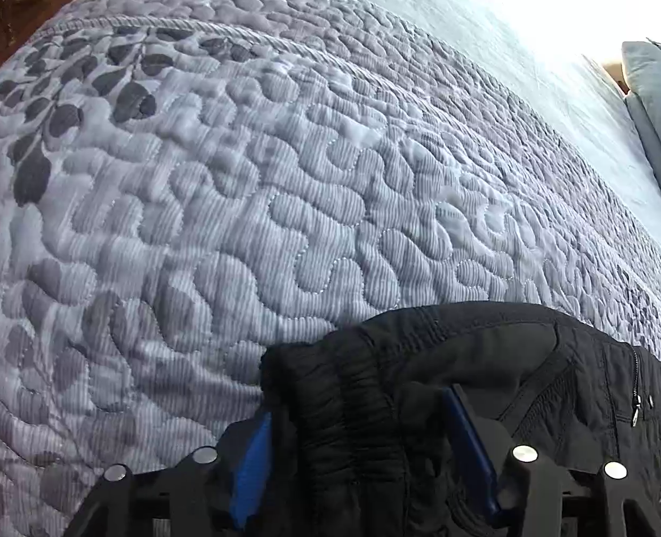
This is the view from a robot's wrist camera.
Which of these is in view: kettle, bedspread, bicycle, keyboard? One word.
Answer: Bedspread
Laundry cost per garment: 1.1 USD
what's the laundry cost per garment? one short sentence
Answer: The laundry cost is 1.1 USD per garment.
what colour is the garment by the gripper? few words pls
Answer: Black or very dark grey
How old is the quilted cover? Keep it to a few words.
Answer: Can't tell from the photo
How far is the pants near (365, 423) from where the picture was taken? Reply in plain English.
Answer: About 10.5 centimetres from the camera.
